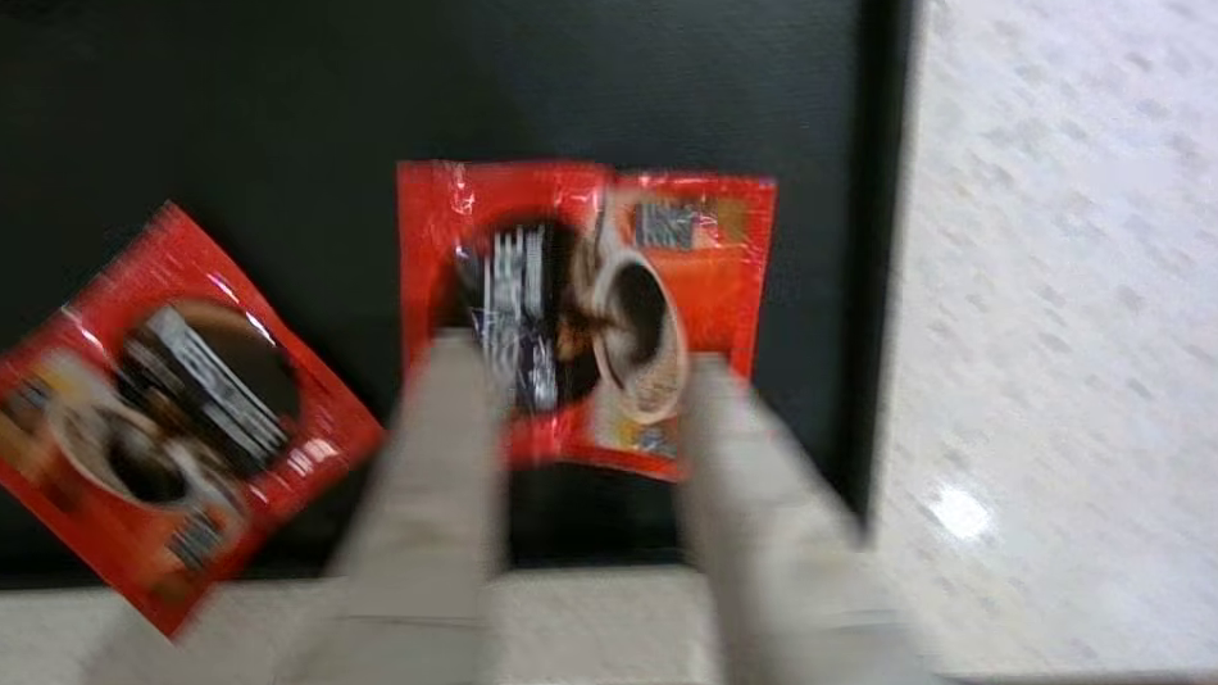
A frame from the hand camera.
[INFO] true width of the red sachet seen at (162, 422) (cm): 6.2
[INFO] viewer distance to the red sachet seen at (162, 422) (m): 0.171
